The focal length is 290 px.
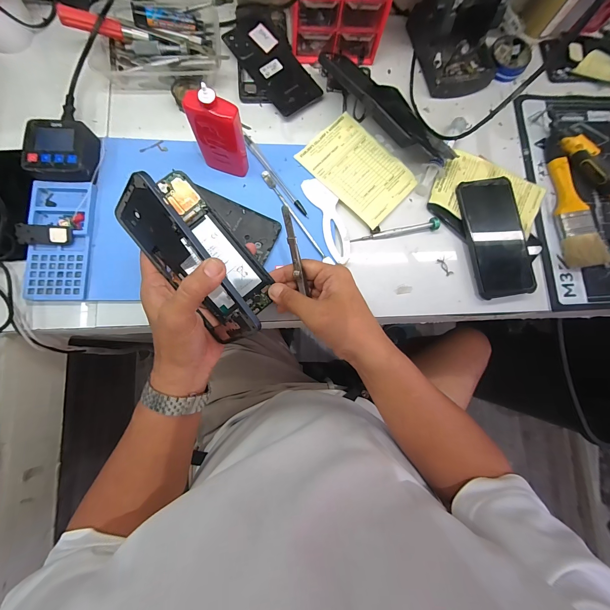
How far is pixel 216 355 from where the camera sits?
306 mm

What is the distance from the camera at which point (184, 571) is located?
7.11 inches

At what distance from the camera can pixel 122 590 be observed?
0.176m

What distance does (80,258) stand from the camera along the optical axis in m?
0.355

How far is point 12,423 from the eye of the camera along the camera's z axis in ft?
1.169

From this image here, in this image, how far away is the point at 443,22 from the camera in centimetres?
39.8

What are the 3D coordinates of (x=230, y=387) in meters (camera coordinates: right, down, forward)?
(-0.132, 0.145, 0.511)

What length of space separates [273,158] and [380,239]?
18.6 centimetres

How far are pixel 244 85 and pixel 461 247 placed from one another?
38.5cm

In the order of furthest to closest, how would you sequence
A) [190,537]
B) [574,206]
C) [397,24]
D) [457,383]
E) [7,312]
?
[457,383]
[397,24]
[574,206]
[7,312]
[190,537]

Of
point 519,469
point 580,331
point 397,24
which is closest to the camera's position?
point 397,24

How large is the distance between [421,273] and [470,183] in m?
0.147

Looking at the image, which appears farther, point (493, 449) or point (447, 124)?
point (447, 124)

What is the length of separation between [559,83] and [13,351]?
0.901 meters

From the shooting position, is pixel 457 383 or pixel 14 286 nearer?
pixel 14 286

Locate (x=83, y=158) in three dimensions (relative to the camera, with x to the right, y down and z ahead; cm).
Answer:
(-26.8, -17.7, 35.2)

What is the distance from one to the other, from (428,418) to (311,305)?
7.33 inches

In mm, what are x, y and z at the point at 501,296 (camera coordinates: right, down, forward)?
(265, -12, 393)

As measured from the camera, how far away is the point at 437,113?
44.4 cm

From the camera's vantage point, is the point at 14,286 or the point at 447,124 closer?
the point at 14,286

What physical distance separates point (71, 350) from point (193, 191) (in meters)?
0.320

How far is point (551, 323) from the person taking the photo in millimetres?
724

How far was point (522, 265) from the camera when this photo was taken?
398mm
